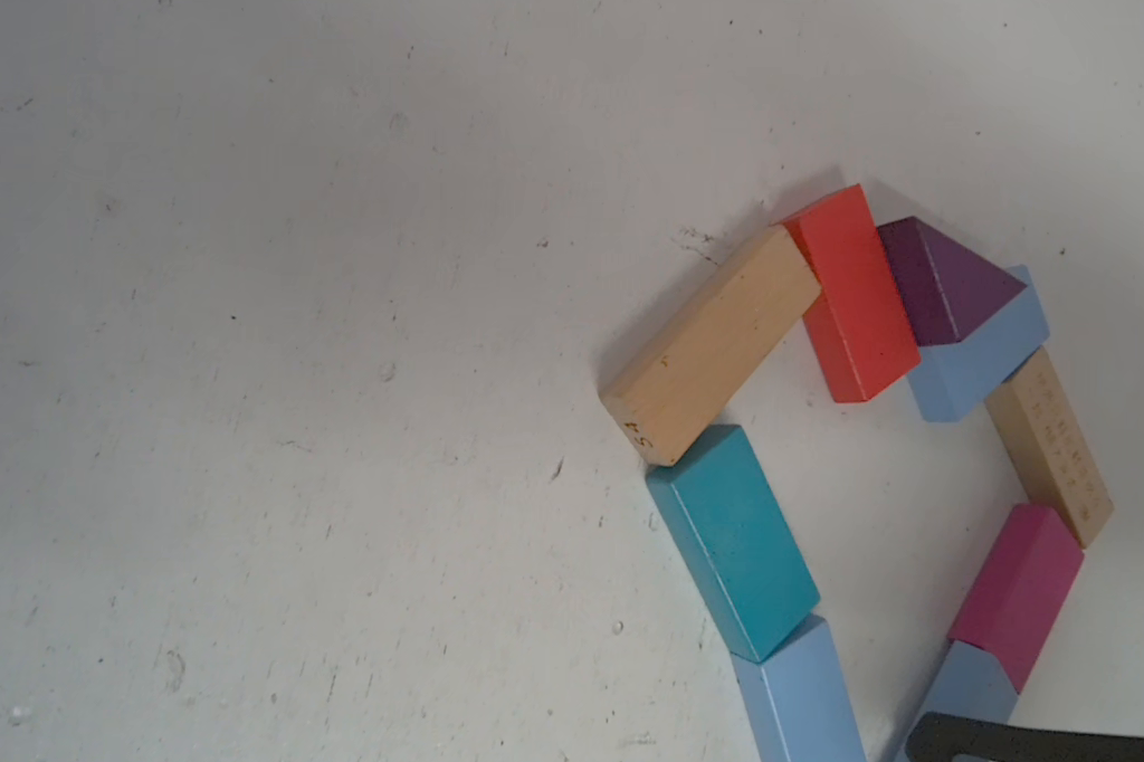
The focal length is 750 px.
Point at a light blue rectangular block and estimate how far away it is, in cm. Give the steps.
Location: (961, 369)
Opposite edges: (919, 406), (1037, 297)
Apparent size = sqrt((1037 - 919)^2 + (406 - 297)^2) = 161 px
True size: about 6.1 cm
Depth = focal length * true size / apparent size = 750 * 6.1 / 161 = 28.4 cm
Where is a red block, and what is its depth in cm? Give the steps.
Location: (857, 323)
Opposite edges: (816, 203), (881, 391)
Apparent size = sqrt((881 - 816)^2 + (391 - 203)^2) = 199 px
True size: about 6.2 cm
Depth = focal length * true size / apparent size = 750 * 6.2 / 199 = 23.4 cm
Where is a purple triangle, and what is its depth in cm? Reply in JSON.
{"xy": [954, 285], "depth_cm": 24.6}
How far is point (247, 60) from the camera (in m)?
0.182
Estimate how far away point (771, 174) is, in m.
0.255
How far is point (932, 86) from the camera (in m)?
0.296
